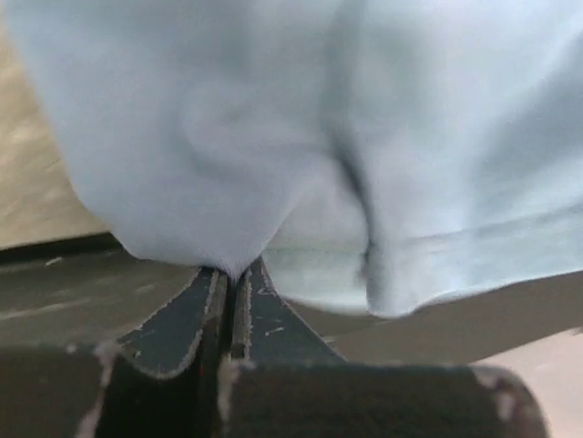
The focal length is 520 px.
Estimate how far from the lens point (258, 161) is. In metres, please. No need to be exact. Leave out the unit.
0.17
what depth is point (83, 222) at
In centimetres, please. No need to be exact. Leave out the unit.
16
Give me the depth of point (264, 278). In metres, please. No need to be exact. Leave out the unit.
0.12
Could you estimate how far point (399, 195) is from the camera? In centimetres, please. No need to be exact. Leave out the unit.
21
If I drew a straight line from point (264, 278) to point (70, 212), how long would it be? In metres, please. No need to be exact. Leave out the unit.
0.08
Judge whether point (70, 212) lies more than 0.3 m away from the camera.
no
